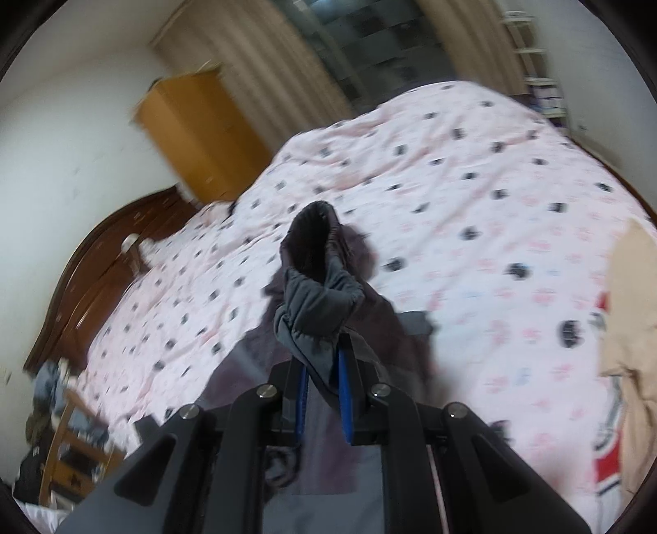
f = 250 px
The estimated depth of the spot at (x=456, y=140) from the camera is 51 centimeters.
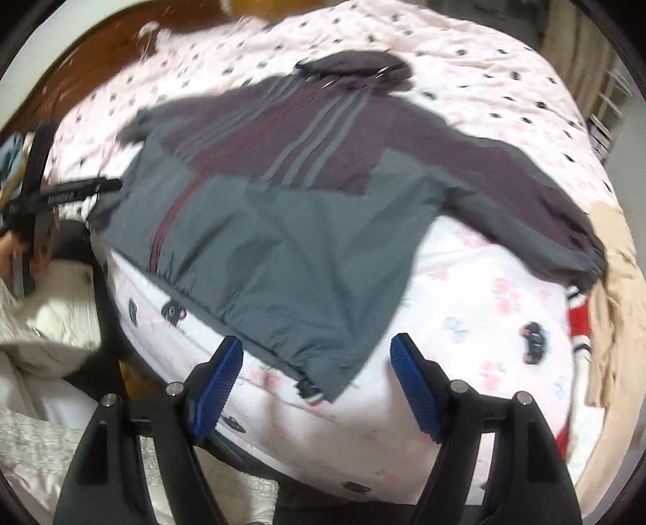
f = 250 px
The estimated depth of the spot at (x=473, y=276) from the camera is 16 centimeters.
